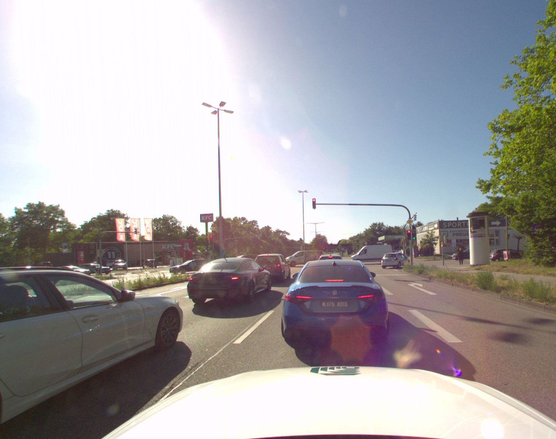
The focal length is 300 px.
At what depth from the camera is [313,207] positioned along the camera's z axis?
24633 mm

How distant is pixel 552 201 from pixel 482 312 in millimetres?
9697

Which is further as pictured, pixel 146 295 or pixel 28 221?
pixel 28 221

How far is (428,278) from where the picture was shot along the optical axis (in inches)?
618

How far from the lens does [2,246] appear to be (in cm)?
9284

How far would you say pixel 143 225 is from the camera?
191 feet

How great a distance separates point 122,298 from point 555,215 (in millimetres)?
16617

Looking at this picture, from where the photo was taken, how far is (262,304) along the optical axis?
907cm

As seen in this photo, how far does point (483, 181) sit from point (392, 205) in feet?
25.6

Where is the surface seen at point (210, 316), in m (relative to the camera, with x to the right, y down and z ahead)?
(-1.63, 2.42, 7.73)

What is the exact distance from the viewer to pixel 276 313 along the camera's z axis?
302 inches

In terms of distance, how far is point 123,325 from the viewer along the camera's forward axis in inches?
163

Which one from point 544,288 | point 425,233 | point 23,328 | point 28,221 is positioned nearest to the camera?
point 23,328

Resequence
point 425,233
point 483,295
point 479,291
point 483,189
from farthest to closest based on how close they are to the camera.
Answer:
point 425,233
point 483,189
point 479,291
point 483,295

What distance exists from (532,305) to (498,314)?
170cm

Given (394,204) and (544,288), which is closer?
(544,288)

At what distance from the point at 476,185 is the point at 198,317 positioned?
2480cm

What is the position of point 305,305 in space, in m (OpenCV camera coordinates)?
(0.45, 1.34, 4.63)

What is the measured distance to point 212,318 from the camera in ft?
25.0

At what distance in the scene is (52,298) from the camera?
354cm

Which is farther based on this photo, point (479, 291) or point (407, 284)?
point (407, 284)

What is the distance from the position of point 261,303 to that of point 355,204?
16896mm

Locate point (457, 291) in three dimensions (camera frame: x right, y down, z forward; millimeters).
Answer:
(7084, 2749, 10609)
